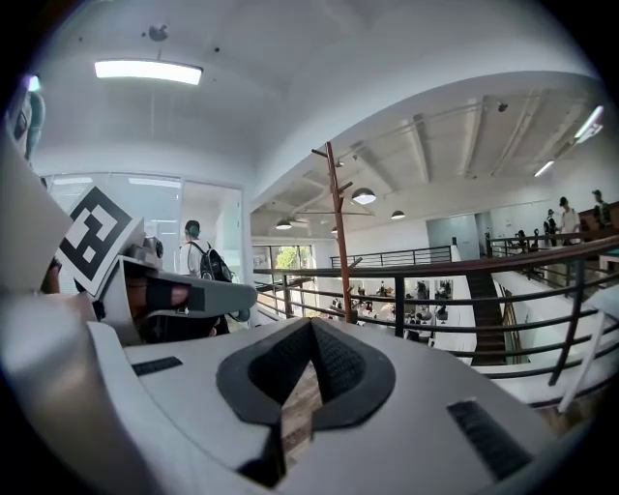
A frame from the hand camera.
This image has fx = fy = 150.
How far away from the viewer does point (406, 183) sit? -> 486.9 centimetres
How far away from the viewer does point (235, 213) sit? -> 240.0 centimetres
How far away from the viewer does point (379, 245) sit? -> 623.3 centimetres
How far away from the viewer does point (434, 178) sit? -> 430.2 centimetres
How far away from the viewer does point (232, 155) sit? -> 219.6 centimetres
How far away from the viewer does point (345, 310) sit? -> 68.2 centimetres
